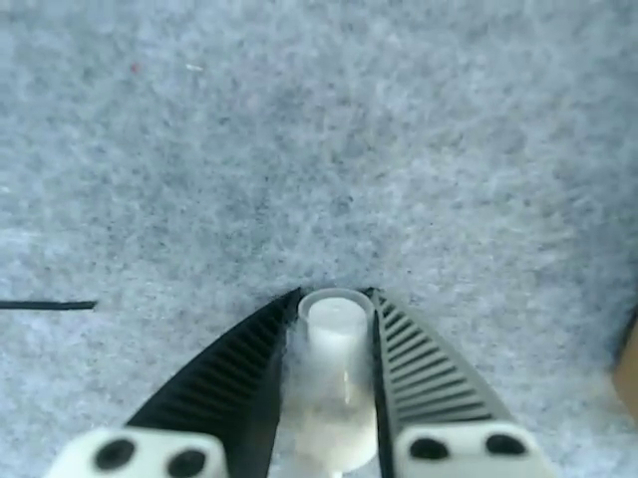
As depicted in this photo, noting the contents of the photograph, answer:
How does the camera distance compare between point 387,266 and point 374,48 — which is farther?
point 387,266

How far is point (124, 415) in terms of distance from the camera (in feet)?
0.492

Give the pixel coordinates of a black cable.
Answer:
(45, 307)

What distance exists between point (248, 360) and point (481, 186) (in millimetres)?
63

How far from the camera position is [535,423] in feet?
0.462

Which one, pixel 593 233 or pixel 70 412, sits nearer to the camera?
pixel 593 233

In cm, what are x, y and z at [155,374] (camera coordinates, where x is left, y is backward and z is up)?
(5.0, -13.7, -4.1)

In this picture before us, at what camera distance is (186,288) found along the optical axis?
0.117 m

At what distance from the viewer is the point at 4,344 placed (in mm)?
133

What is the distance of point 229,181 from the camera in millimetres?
99

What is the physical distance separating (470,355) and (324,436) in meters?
0.046

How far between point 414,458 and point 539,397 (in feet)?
0.267

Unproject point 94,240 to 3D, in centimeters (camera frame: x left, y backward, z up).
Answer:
(5.5, -11.0, 0.0)

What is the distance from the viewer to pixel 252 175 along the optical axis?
9.8 cm

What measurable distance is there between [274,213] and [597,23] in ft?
0.233

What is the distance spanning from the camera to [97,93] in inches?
3.52

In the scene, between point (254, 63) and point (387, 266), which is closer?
point (254, 63)

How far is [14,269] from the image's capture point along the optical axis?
11.7 cm
